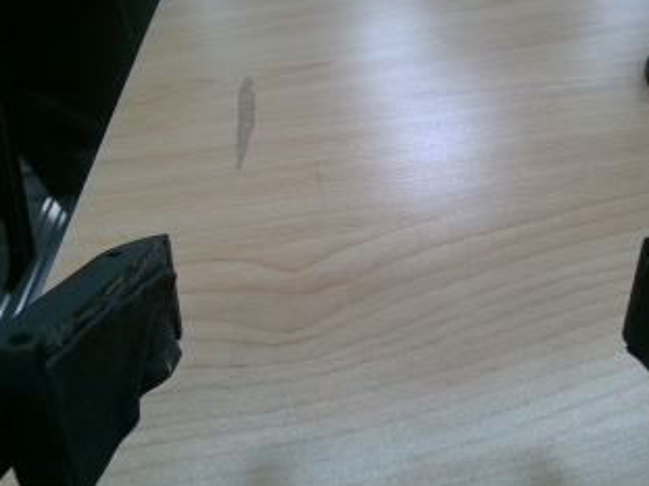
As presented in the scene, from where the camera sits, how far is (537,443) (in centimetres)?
11.0

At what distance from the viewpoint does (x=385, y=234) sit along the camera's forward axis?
0.554 feet

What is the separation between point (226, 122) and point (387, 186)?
101 millimetres

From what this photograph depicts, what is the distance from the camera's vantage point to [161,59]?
12.10 inches

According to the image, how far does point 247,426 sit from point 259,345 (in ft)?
0.08

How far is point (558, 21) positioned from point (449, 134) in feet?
0.50

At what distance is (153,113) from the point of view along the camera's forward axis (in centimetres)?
25.5

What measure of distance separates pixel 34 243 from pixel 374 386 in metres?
1.20

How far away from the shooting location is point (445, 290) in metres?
0.15

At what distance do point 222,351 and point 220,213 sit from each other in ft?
0.22

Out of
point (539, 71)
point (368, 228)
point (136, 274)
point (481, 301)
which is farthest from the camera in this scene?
point (539, 71)

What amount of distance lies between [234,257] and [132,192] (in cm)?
6.9

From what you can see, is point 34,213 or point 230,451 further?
point 34,213

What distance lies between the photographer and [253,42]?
31.0 cm

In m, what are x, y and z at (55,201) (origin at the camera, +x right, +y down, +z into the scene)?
(-0.690, -0.107, 1.209)

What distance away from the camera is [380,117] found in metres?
0.23

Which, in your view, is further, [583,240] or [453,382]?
[583,240]

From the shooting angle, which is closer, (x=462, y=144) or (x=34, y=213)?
(x=462, y=144)

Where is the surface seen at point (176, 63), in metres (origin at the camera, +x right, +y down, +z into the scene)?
(-0.095, -0.116, 0.299)

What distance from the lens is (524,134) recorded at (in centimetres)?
20.2

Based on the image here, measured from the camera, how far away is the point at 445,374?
127 mm

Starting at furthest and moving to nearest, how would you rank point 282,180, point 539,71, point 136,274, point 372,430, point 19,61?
1. point 19,61
2. point 539,71
3. point 282,180
4. point 372,430
5. point 136,274

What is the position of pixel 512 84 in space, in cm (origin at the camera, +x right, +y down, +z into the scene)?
(10.0, -8.5, 23.5)
